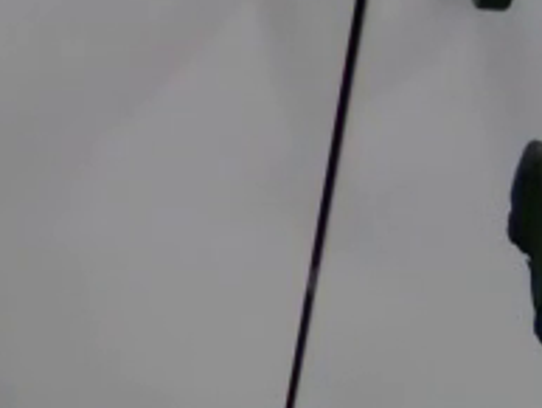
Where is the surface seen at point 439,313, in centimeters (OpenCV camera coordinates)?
(7.4, 5.1, 43.8)

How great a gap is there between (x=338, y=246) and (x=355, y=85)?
8.4cm

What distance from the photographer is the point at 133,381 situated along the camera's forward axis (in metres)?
0.489

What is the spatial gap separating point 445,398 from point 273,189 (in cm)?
15.7

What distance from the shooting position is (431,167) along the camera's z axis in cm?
38.5

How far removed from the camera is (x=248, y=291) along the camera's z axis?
43.7 cm

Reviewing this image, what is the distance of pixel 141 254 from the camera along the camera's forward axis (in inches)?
16.78

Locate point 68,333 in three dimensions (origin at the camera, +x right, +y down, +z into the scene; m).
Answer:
(-0.107, 0.068, 0.467)

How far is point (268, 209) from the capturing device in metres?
0.403

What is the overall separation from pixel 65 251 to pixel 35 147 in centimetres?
6.3

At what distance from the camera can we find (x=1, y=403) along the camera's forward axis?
0.513 m

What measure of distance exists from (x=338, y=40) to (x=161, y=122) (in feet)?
0.262

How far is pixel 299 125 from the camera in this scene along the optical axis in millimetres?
372

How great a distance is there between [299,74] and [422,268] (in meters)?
0.115

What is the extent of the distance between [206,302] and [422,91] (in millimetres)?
152

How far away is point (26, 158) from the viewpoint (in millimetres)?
392

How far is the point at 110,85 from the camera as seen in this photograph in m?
0.364

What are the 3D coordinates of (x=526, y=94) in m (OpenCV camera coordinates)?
(0.092, -0.041, 0.360)
